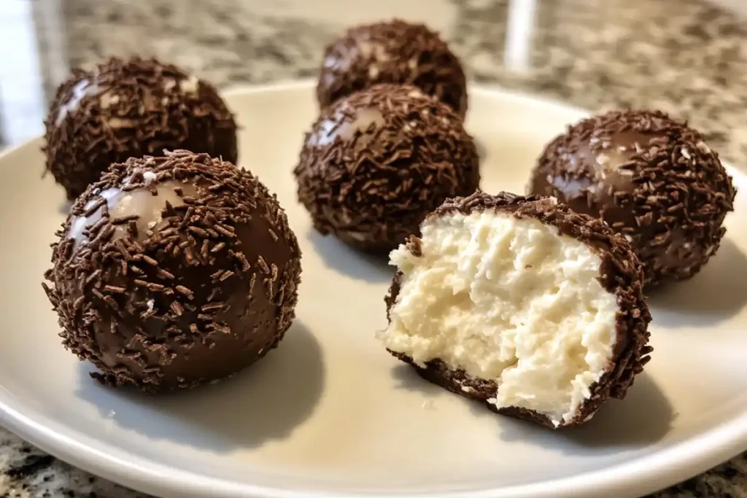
- the bitten chocolate truffle located at (519, 307) depth from viewpoint (centimetres): 15.7
- the bitten chocolate truffle located at (519, 307) to the point at (212, 197) dist (centimetres): 4.2
- the point at (608, 362) distance from lens (centimetres): 14.6
- camera depth of the point at (20, 273) (centimetres): 18.0
